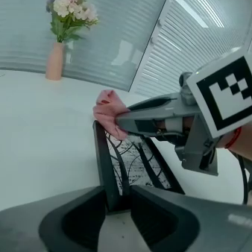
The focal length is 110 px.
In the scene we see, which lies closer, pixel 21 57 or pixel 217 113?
pixel 217 113

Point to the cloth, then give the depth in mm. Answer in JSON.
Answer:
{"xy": [108, 111], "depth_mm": 185}

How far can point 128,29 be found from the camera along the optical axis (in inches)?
15.42

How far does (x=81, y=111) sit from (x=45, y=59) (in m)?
0.34

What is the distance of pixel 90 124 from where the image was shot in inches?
8.04

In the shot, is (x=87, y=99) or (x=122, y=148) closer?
(x=122, y=148)

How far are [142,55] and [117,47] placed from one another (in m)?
0.12

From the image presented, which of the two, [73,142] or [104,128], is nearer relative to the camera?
[73,142]

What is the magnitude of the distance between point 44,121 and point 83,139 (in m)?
0.08

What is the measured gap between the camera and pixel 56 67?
1.013 ft

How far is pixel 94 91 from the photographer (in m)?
0.37

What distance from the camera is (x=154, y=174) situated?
15.2cm

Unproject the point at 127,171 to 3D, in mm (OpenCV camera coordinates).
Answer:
(2, 59, 138)

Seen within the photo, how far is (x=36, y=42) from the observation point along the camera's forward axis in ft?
0.96

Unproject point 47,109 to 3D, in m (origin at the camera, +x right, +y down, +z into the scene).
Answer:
(-0.150, -0.032, 0.187)

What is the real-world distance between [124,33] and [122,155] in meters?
0.49

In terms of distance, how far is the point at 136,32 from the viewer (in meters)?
0.41

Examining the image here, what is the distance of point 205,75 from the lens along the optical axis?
7.8cm
